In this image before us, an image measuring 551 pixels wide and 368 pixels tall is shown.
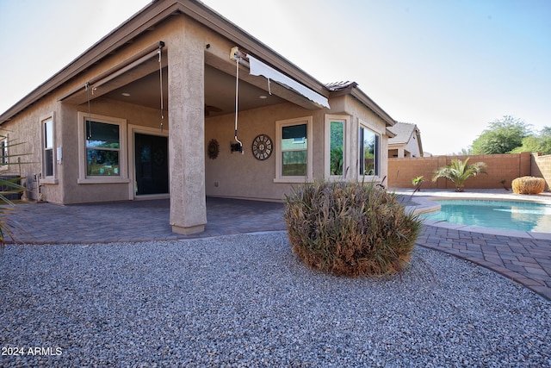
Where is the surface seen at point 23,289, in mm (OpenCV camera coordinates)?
(-2254, 940, 2352)

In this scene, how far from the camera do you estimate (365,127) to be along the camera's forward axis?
9531 mm

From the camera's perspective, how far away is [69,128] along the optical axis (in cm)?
740

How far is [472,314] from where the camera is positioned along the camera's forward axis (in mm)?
2043

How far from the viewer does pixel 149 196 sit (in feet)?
30.2

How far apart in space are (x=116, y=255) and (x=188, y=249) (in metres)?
0.85

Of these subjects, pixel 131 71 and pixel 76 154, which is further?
pixel 76 154

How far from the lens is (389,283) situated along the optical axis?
257 centimetres

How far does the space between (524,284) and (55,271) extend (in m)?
4.68

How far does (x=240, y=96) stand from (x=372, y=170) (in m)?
6.03

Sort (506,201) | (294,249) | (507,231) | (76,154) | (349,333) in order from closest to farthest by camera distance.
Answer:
1. (349,333)
2. (294,249)
3. (507,231)
4. (76,154)
5. (506,201)

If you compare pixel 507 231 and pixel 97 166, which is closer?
pixel 507 231

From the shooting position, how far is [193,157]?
398 cm

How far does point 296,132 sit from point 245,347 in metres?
7.41

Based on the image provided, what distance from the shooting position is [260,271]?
9.37ft

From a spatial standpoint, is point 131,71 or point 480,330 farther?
point 131,71

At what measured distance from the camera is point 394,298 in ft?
7.52

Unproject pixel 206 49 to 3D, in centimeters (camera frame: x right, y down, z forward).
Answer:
(-113, -219, 428)

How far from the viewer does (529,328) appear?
185cm

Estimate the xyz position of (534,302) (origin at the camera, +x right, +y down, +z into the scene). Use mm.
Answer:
(2162, 993, 2195)

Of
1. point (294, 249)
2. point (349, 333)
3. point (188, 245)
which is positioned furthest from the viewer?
point (188, 245)

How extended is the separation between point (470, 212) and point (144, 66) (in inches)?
400

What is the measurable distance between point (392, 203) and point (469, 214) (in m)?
7.47
